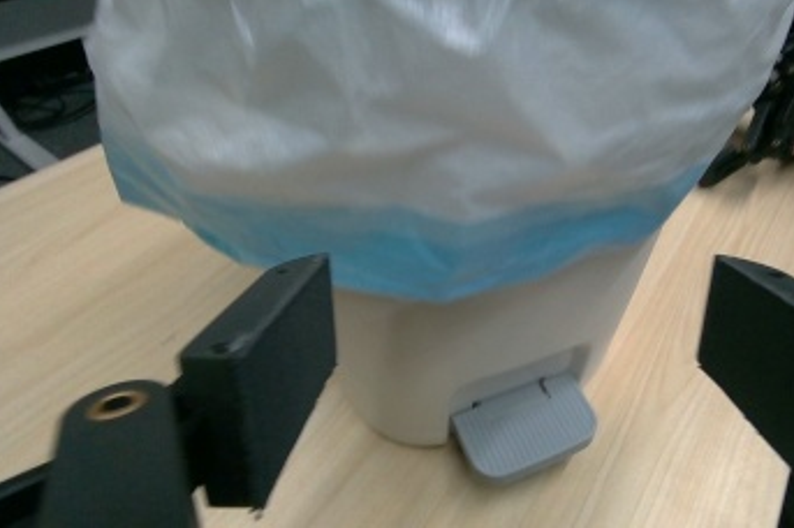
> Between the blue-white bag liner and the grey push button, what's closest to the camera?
When the blue-white bag liner and the grey push button are compared by distance to the camera, the closer is the blue-white bag liner.
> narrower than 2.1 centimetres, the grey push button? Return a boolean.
false
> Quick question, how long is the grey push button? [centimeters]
Along its longest axis, the grey push button measures 6.6 centimetres.
